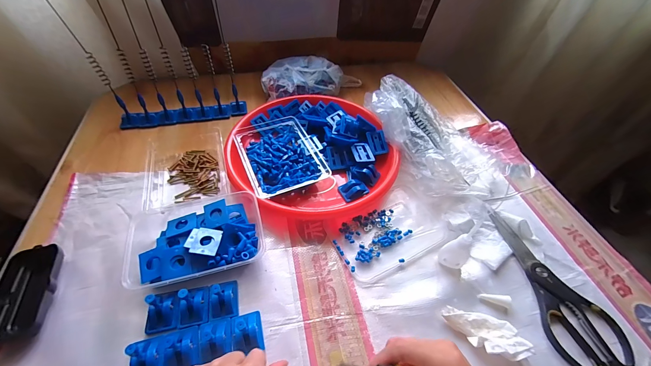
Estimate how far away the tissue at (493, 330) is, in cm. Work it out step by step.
Opposite edges: (443, 317), (533, 349)
Real size ≈ 10.9 cm
Apparent size = √((533 - 443)² + (349 - 317)²) = 96 px
Focal length ≈ 280 px
Depth = focal length × real size / apparent size = 280 × 10.9 / 96 = 31.8 cm
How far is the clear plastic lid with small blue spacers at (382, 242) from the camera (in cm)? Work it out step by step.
Opposite edges: (346, 265), (431, 207)
Real size ≈ 15.4 cm
Apparent size = √((431 - 346)² + (265 - 207)²) = 103 px
Depth = focal length × real size / apparent size = 280 × 15.4 / 103 = 41.9 cm
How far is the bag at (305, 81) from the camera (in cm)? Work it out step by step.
Opposite edges: (262, 87), (360, 80)
Real size ≈ 22.7 cm
Apparent size = √((360 - 262)² + (87 - 80)²) = 98 px
Depth = focal length × real size / apparent size = 280 × 22.7 / 98 = 64.9 cm
